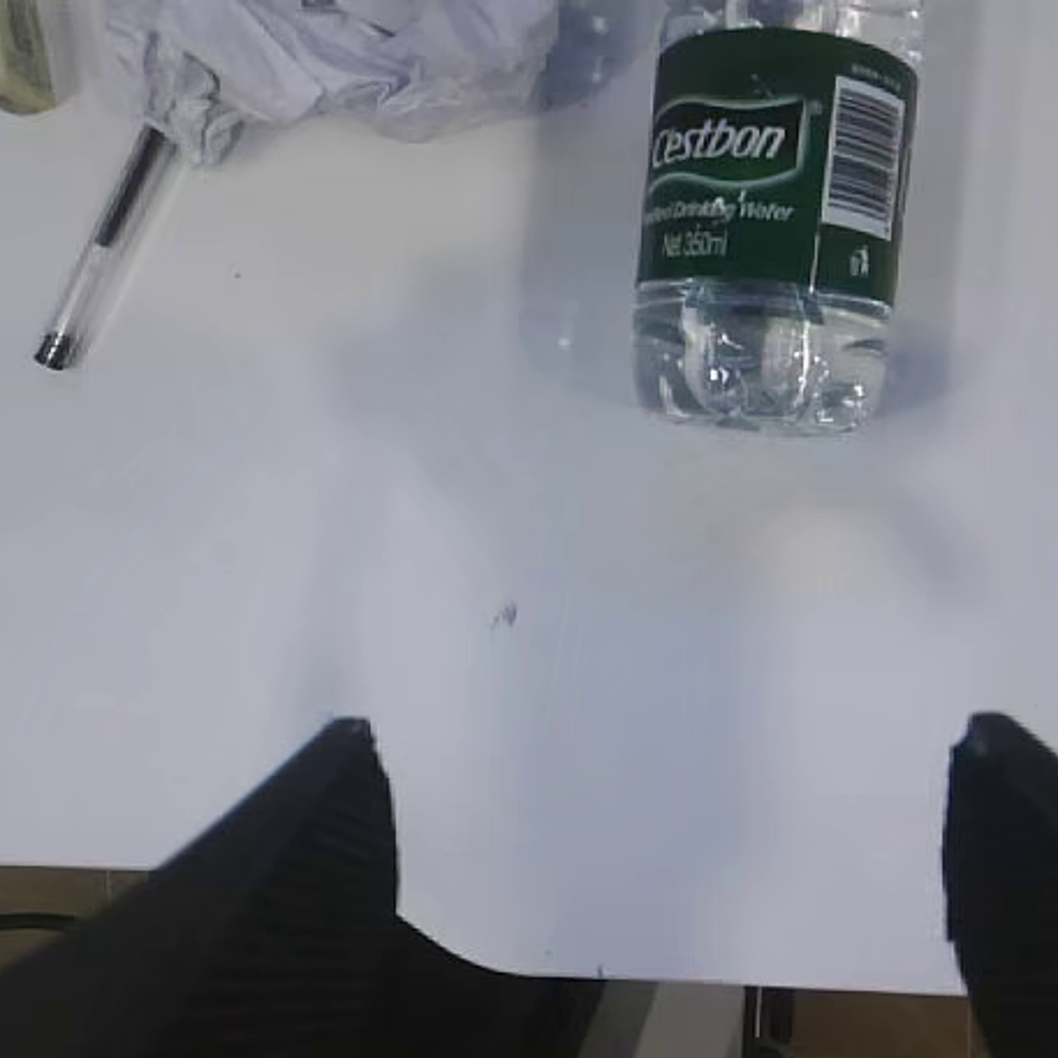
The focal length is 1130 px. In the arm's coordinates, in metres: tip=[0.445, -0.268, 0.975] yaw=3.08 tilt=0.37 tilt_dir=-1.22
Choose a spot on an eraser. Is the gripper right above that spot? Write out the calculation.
Eraser: pixel (8, 49)
Spot straight below the gripper: (754, 545)
Gap right in the image: about -0.202 m
Gap up in the image: about 0.134 m
Image right, in the arm's axes = (cos(yaw), sin(yaw)) = (cos(3.08), sin(3.08)) = (-0.998, 0.062)
Image up, in the arm's axes = (-sin(yaw), cos(yaw)) = (-0.062, -0.998)
Move = gap right * image right + gap up * image up = -0.202 * (-0.998, 0.062) + 0.134 * (-0.062, -0.998) = (0.193, -0.146) m
Target = tip + move = (0.445, -0.268) + (0.193, -0.146) = (0.638, -0.414) m
Distance to move = sqrt(0.193^2 + (-0.146)^2) = 0.242 m
Lined up (within 0.02 m)? 0.242 >= 0.02, so no
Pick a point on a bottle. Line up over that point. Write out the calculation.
Bottle: pixel (772, 209)
Spot straight below the gripper: (754, 545)
Gap right in the image: about 0.006 m
Gap up in the image: about 0.079 m
Image right, in the arm's axes = (cos(yaw), sin(yaw)) = (cos(3.08), sin(3.08)) = (-0.998, 0.062)
Image up, in the arm's axes = (-sin(yaw), cos(yaw)) = (-0.062, -0.998)
Move = gap right * image right + gap up * image up = 0.006 * (-0.998, 0.062) + 0.079 * (-0.062, -0.998) = (-0.011, -0.078) m
Target = tip + move = (0.445, -0.268) + (-0.011, -0.078) = (0.434, -0.346) m
Distance to move = sqrt((-0.011)^2 + (-0.078)^2) = 0.079 m
Lined up before the move (within 0.02 m)? 0.079 >= 0.02, so no
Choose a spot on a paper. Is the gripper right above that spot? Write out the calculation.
Paper: pixel (343, 59)
Spot straight below the gripper: (754, 545)
Gap right in the image: about -0.095 m
Gap up in the image: about 0.118 m
Image right, in the arm's axes = (cos(yaw), sin(yaw)) = (cos(3.08), sin(3.08)) = (-0.998, 0.062)
Image up, in the arm's axes = (-sin(yaw), cos(yaw)) = (-0.062, -0.998)
Move = gap right * image right + gap up * image up = -0.095 * (-0.998, 0.062) + 0.118 * (-0.062, -0.998) = (0.087, -0.124) m
Target = tip + move = (0.445, -0.268) + (0.087, -0.124) = (0.532, -0.392) m
Distance to move = sqrt(0.087^2 + (-0.124)^2) = 0.151 m
Lined up (within 0.02 m)? 0.151 >= 0.02, so no
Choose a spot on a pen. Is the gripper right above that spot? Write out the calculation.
Pen: pixel (107, 258)
Spot straight below the gripper: (754, 545)
Gap right in the image: about -0.184 m
Gap up in the image: about 0.080 m
Image right, in the arm's axes = (cos(yaw), sin(yaw)) = (cos(3.08), sin(3.08)) = (-0.998, 0.062)
Image up, in the arm's axes = (-sin(yaw), cos(yaw)) = (-0.062, -0.998)
Move = gap right * image right + gap up * image up = -0.184 * (-0.998, 0.062) + 0.080 * (-0.062, -0.998) = (0.179, -0.091) m
Target = tip + move = (0.445, -0.268) + (0.179, -0.091) = (0.624, -0.359) m
Distance to move = sqrt(0.179^2 + (-0.091)^2) = 0.201 m
Lined up (within 0.02 m)? 0.201 >= 0.02, so no
